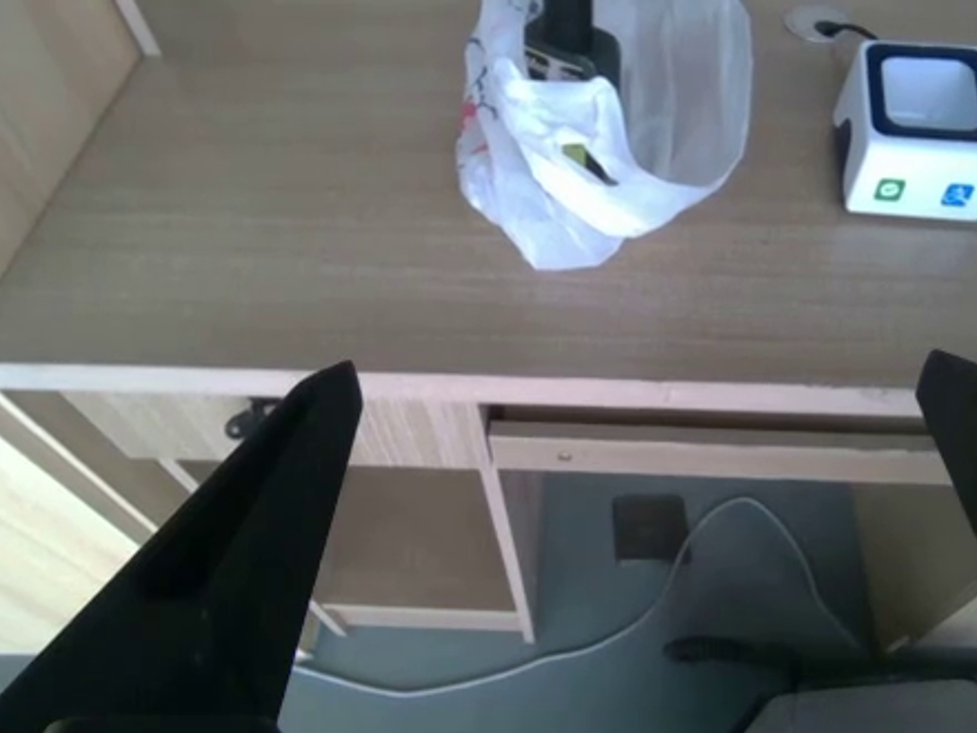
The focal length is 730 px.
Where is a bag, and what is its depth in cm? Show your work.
Pixel: (665, 136)
Endpoints: (460, 135), (747, 135)
Size in pixels = 747 - 460 = 287 px
Actual size ≈ 19.7 cm
Depth = focal length · actual size / size in pixels = 730 · 19.7 / 287 = 50.1 cm
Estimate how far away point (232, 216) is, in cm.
50.5
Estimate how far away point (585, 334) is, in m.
0.451
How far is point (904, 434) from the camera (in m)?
0.519
